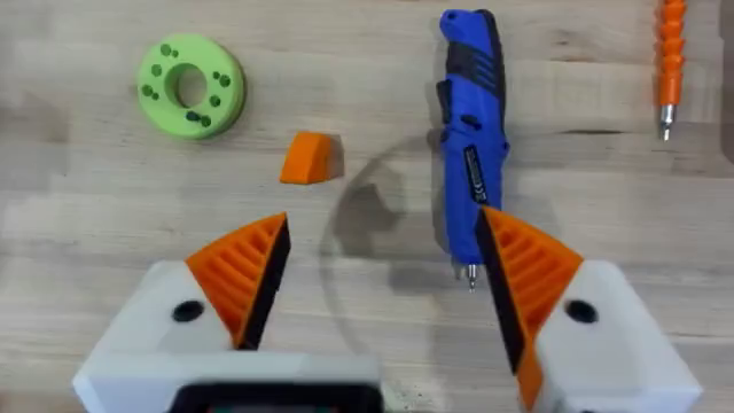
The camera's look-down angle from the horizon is 83°.
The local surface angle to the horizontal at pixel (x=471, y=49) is 10°.
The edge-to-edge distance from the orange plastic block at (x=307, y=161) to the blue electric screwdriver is 3.5 in.
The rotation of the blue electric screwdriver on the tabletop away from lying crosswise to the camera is 87°.
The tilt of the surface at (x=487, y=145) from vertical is 75°.
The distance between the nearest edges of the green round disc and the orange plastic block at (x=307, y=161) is 2.7 in.
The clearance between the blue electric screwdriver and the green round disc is 6.4 in.
